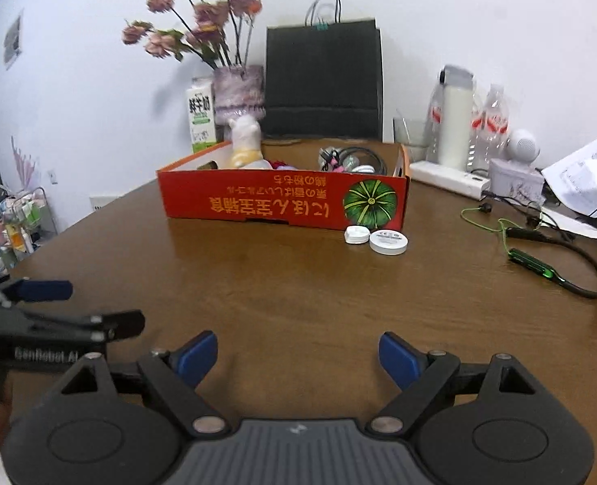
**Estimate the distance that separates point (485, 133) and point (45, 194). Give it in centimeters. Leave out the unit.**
207.3

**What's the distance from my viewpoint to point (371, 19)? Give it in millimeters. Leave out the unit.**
466

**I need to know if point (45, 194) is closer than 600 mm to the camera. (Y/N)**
N.

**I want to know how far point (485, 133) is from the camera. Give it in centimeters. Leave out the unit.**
55.0

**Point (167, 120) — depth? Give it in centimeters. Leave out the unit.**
86.0

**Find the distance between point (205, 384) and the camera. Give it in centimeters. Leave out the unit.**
16.8

